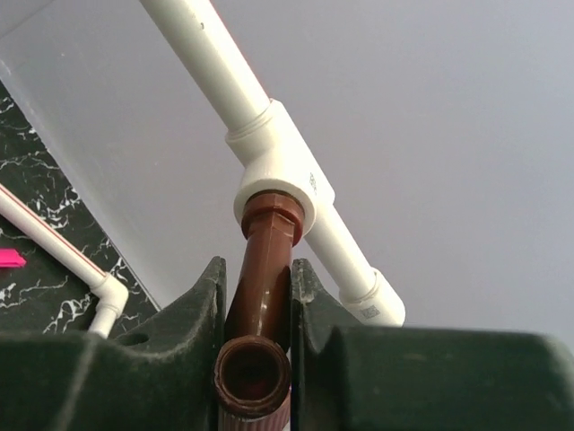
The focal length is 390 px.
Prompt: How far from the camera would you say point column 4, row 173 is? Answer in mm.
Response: It's roughly 485 millimetres from the lens.

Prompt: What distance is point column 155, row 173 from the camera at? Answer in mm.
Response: It's roughly 586 millimetres from the lens.

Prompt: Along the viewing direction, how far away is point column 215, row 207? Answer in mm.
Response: Roughly 597 millimetres.

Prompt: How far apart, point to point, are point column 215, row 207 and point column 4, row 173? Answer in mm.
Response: About 276 millimetres.

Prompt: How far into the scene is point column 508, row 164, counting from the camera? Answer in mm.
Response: It's roughly 514 millimetres from the lens.

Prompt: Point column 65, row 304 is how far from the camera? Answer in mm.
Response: 484 millimetres or so.

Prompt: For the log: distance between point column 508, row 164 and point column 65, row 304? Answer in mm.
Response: Around 602 millimetres.

